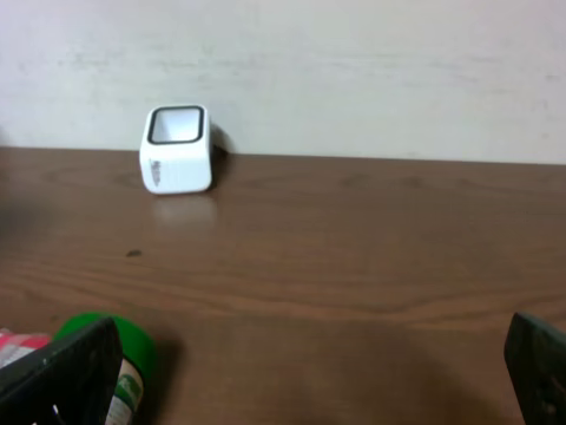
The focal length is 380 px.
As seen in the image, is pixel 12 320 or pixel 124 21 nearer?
pixel 12 320

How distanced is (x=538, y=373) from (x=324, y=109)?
1.733ft

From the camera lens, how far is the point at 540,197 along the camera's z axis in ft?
1.560

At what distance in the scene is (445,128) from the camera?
0.557m

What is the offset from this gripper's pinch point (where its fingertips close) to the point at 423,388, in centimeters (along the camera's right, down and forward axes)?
(9.3, 8.9, 16.6)

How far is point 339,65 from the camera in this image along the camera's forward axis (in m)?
0.536

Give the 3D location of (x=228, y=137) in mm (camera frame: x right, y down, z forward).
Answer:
(-87, -121, 622)

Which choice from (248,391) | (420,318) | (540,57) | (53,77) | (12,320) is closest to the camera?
(248,391)

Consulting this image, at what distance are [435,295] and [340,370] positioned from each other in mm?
119

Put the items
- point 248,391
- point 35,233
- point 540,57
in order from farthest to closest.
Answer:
point 540,57, point 35,233, point 248,391

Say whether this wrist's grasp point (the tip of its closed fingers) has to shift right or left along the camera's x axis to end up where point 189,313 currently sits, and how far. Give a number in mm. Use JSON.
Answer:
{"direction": "left", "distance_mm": 86}

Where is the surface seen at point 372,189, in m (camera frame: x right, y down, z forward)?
(0.121, -0.031, 0.512)

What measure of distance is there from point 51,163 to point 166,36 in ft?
0.903

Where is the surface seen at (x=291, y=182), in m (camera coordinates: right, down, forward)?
(0.013, -0.042, 0.539)

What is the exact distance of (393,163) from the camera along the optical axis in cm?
58.1

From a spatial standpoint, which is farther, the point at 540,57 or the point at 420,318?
the point at 540,57

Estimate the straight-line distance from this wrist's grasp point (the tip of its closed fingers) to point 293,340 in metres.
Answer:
0.219

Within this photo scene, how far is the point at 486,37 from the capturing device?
485mm

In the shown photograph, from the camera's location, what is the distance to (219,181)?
551 millimetres

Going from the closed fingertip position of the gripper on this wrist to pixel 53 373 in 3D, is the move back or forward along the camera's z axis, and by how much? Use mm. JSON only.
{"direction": "back", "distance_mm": 21}

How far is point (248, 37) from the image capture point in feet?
1.761

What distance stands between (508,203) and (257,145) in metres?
0.374

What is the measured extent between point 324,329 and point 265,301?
2.36 inches

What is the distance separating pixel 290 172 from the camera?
1.855 ft

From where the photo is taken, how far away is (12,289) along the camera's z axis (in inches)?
14.57

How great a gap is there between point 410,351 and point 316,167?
0.343 m

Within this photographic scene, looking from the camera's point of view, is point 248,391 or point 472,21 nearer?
point 248,391
